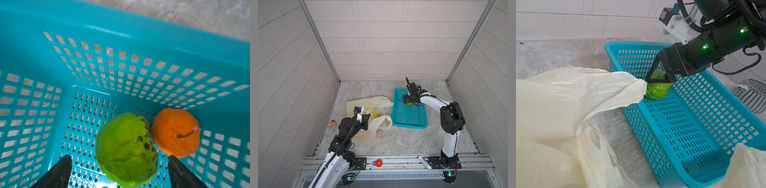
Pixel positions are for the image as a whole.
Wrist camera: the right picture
* **camera depth of the spot at (687,29):** 14.9 inches
* **measured depth of the spot at (648,98):** 20.6 inches
* **how much farther the spot at (610,40) is than the spot at (723,100):** 8.4 inches
* **the spot at (634,114) depth (from camera):** 15.3 inches
* **depth reading for the spot at (523,3):** 17.5 inches
* **the spot at (518,55) range from camera:** 17.2 inches
